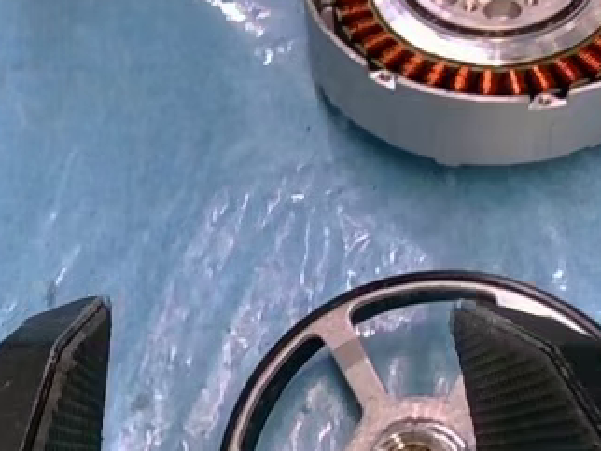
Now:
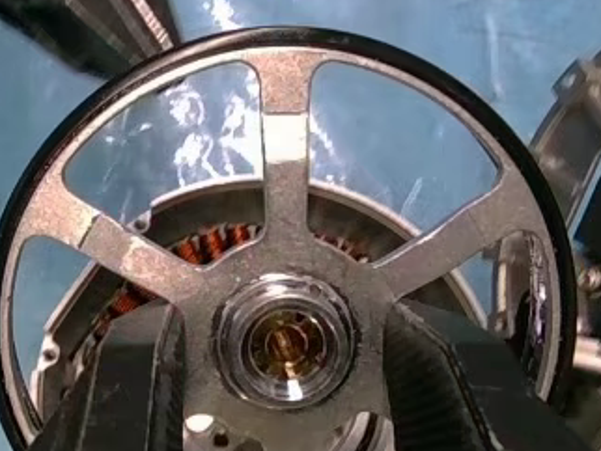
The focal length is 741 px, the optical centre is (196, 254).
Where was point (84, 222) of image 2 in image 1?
moved
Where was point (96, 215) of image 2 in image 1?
moved
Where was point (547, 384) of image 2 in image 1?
on the gripper
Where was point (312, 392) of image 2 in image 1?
moved
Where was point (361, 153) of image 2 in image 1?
out of view
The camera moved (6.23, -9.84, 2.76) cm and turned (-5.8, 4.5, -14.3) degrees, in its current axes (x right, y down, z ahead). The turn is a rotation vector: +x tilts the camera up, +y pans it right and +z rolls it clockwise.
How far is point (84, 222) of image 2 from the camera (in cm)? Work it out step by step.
Same point in image 1: it moved, so can't triangulate
Depth by eye ≈ 9.5 cm
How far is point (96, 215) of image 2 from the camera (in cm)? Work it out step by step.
Same point in image 1: it moved, so can't triangulate
Depth by eye ≈ 9.6 cm
